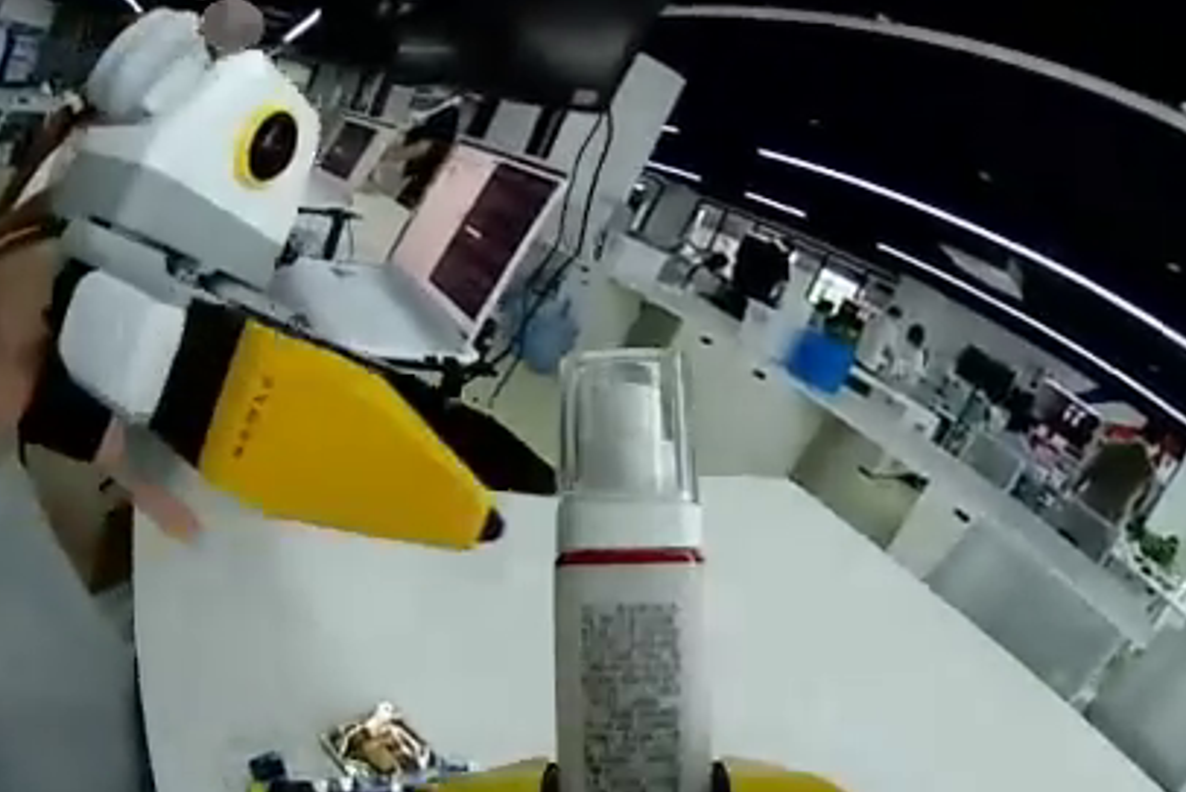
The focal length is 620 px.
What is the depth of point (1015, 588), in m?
1.08
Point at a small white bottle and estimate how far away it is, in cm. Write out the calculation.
Position in the image: (632, 711)
Endpoints: (556, 658), (696, 654)
Apparent span = sqrt((696 - 556)^2 + (658 - 654)^2) = 140 px
Physical span ≈ 2.4 cm
Distance = focal length * physical span / apparent span = 620 * 2.4 / 140 = 10.6 cm
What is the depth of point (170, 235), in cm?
11.6
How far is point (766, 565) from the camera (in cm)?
85.1
